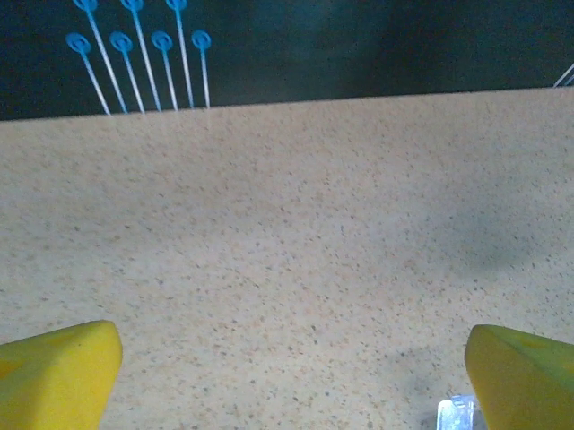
In camera coordinates, pixel x=82, y=201 has a depth of 33 centimeters.
Seen from the camera, pixel x=22, y=148 lies at a depth of 35 centimeters.
The depth of pixel x=411, y=378 is 29 centimeters.
As the crow flies, pixel x=213, y=15 to pixel x=82, y=201 is 22 centimeters.
In this image, the depth of pixel x=135, y=64 is roughly 35 centimeters.
